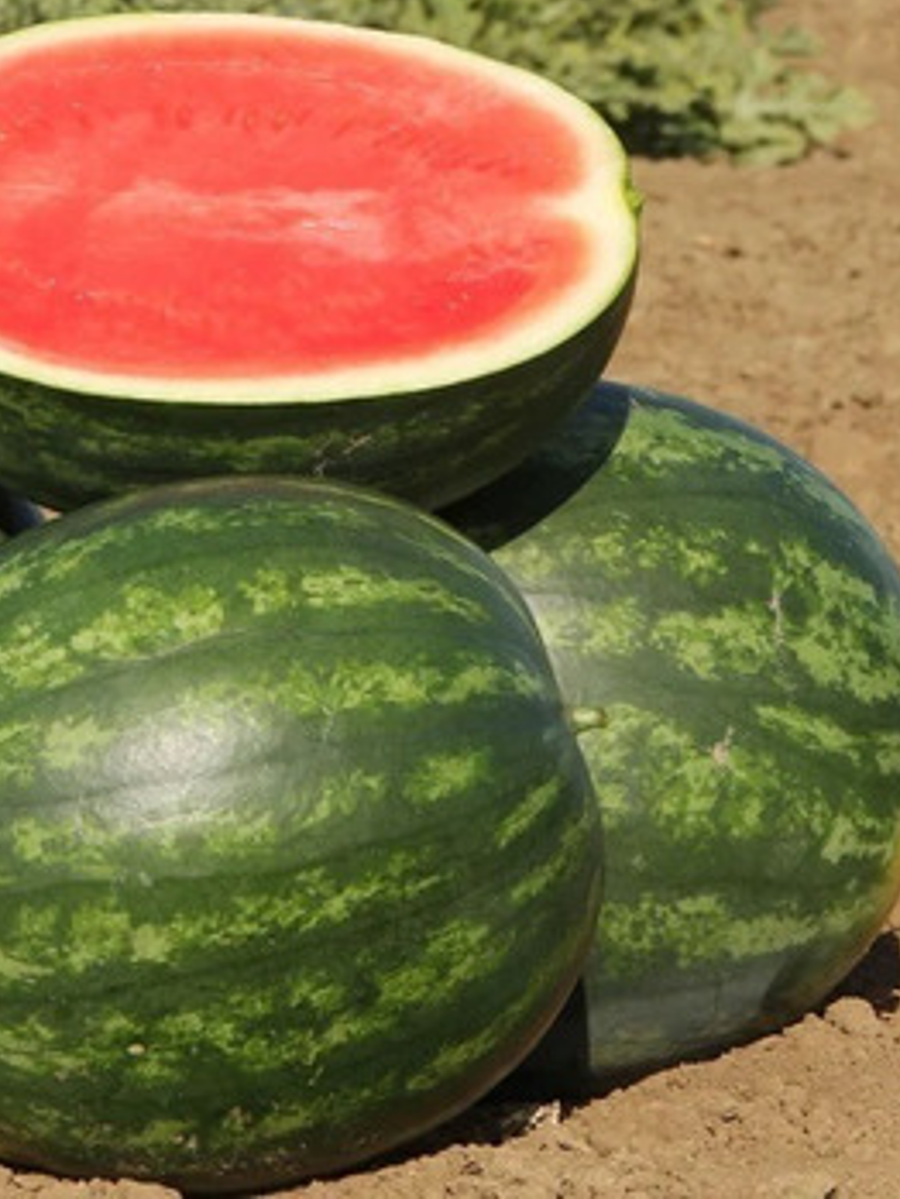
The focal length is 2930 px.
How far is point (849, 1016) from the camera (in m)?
4.055
